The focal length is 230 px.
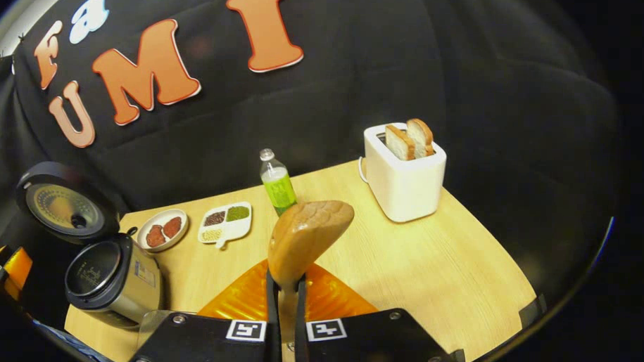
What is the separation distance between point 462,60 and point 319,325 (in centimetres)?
77.6

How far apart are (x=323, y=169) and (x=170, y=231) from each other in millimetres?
541

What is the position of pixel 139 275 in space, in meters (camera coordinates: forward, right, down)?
(0.292, -0.336, 0.225)

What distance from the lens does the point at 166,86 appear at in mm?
490

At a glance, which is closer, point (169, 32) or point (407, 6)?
point (169, 32)

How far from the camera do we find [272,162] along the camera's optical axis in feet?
1.564

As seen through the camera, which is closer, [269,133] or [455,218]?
[455,218]

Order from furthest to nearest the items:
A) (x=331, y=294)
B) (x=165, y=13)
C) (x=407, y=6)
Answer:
1. (x=407, y=6)
2. (x=165, y=13)
3. (x=331, y=294)

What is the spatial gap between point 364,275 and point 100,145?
0.962 m

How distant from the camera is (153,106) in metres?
0.512

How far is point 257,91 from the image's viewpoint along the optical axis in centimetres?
57.0

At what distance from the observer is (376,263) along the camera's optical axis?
1.307 ft

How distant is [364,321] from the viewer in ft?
0.242

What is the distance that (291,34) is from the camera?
0.484 m

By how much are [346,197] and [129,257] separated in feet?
1.758

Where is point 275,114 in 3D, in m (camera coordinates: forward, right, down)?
(0.624, -0.133, -0.220)

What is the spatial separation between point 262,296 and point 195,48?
0.672 meters

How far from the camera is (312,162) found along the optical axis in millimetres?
744

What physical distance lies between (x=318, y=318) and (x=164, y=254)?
2.056 ft

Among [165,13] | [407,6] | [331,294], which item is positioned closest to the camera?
[331,294]

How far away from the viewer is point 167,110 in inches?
21.09

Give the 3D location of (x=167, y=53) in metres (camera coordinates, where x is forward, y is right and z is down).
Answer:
(0.427, -0.426, -0.411)
